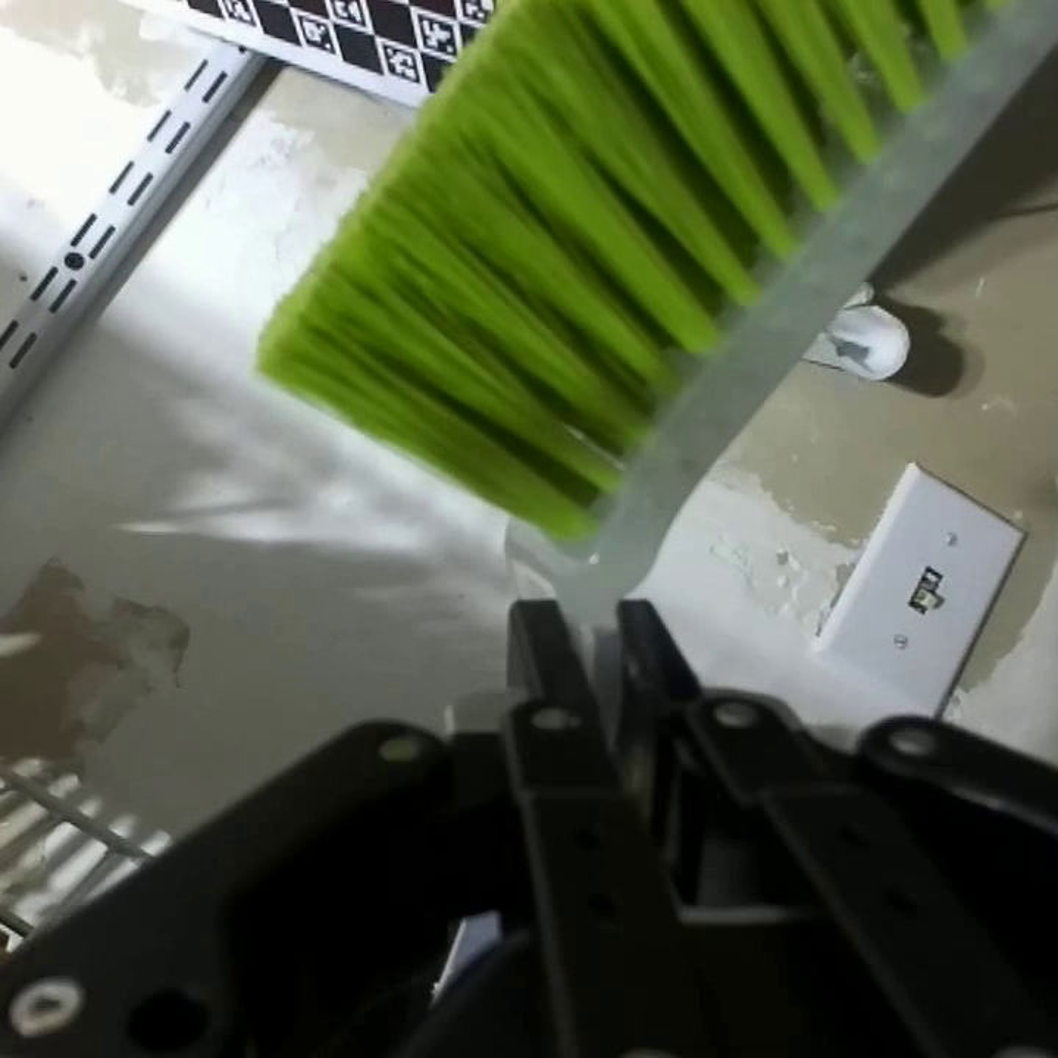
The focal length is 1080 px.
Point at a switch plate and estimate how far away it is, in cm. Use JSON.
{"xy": [907, 619], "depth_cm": 53.3}
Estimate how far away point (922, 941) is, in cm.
8.3
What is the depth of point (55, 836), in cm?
49.2
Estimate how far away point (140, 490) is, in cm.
52.1
